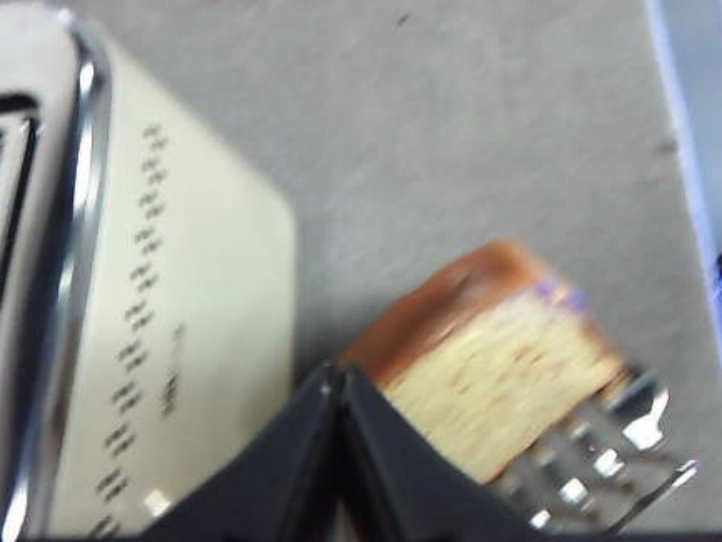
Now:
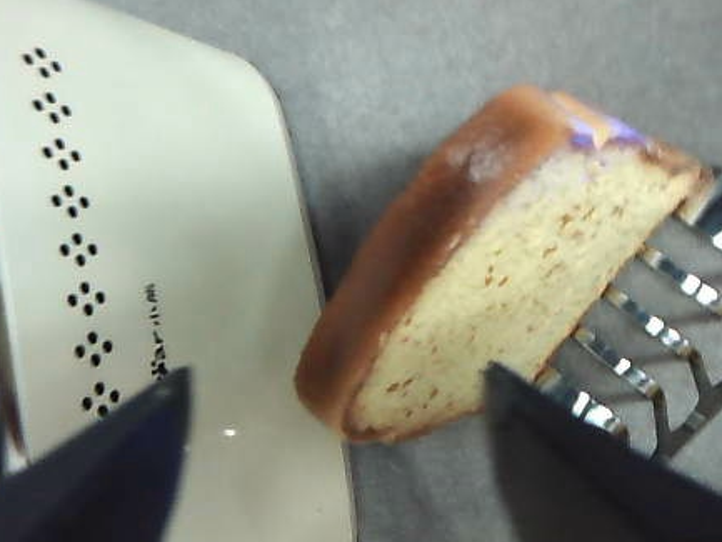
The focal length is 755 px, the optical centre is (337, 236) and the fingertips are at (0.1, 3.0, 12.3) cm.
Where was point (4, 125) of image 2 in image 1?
[120, 174]
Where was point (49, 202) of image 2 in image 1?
[132, 238]
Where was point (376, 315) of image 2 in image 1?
[376, 369]
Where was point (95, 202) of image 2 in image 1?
[160, 250]
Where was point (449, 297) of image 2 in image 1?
[426, 381]
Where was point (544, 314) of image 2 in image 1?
[482, 442]
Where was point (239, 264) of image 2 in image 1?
[243, 340]
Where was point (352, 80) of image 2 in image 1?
[357, 229]
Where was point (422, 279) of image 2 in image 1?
[415, 354]
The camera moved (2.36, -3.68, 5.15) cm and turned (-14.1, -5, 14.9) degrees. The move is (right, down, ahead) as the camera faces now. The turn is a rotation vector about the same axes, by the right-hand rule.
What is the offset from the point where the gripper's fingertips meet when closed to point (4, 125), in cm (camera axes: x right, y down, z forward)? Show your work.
Same point in image 1: (120, 174)
Lens distortion: small
With the camera's turn undone = (120, 174) rotated by (14.1, 5, -14.9) degrees = (149, 37)
Shift in x = 149 - 4 = 145 px
Pixels from centre = 149 - 337 = -188 px
Depth = (focal length × move right - pixels from centre × move ahead) / shift = (755 × 2.36 - (-188) × 5.15) / 145 = (1781.8 - (-968.2)) / 145 = 2750 / 145 = 19.0 cm
Right of the camera = (x - centre x) × depth / focal length = (4 - 337) × 19.0 / 755 = -8.4 cm
Down from the camera = (y - centre y) × depth / focal length = (125 - 236) × 19.0 / 755 = -2.8 cm
Offset = (right, down, depth) - fingertips = (-8.4, -2.8, 19.0) - (0.1, 3.0, 12.3) = (-8.5, -5.8, 6.7) cm
Would closing now pinch that exact spot? no
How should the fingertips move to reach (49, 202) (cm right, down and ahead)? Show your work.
Same point in image 1: (132, 238)
Lens distortion: small
With the camera's turn undone = (132, 238) rotated by (14.1, 5, -14.9) degrees = (180, 98)
Shift in x = 180 - 49 = 131 px
Pixels from centre = 180 - 337 = -157 px
Depth = (focal length × move right - pixels from centre × move ahead) / shift = (755 × 2.36 - (-157) × 5.15) / 131 = (1781.8 - (-808.55)) / 131 = 2590.35 / 131 = 19.8 cm
Right of the camera = (x - centre x) × depth / focal length = (49 - 337) × 19.8 / 755 = -7.6 cm
Down from the camera = (y - centre y) × depth / focal length = (202 - 236) × 19.8 / 755 = -0.9 cm
Offset = (right, down, depth) - fingertips = (-7.6, -0.9, 19.8) - (0.1, 3.0, 12.3) = (-7.7, -3.9, 7.5) cm
Would closing now pinch that exact spot? no
